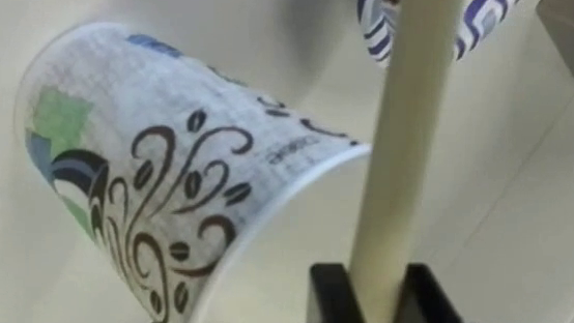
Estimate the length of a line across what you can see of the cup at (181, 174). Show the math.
Actual span ≈ 6.7 cm
Opposite edges: (126, 284), (230, 79)
Span in pixels = √((230 - 126)² + (284 - 79)²) = 230 px
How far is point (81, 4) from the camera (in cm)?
24.9
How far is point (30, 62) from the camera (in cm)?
24.9
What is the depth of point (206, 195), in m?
0.191
